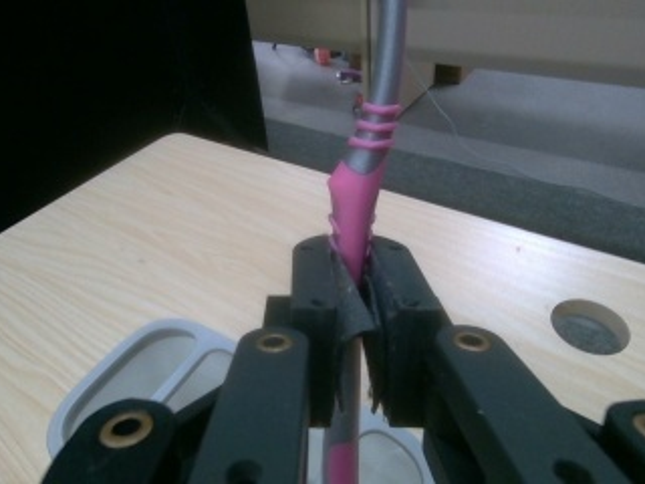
what depth is the spot at pixel (500, 59) at
A. 0.95 metres
B. 1.89 metres
C. 1.34 metres
D. 0.68 metres
C
Q: distance between the spot at pixel (349, 424) and the spot at pixel (500, 59)?
A. 1.48 metres
B. 2.94 metres
A
How far away does the spot at pixel (577, 119) sit from the point where this was shot?
A. 0.69 metres
B. 1.10 metres
C. 2.75 metres
D. 1.73 metres
D
How much greater is the camera distance to the spot at pixel (456, 83) than to the spot at pixel (527, 31)?
A. 2.58 metres
B. 0.82 metres
C. 1.46 metres
B
Between the spot at pixel (381, 315) and the spot at pixel (456, 83), how far is it?
A. 1.44 metres
B. 2.22 metres
B
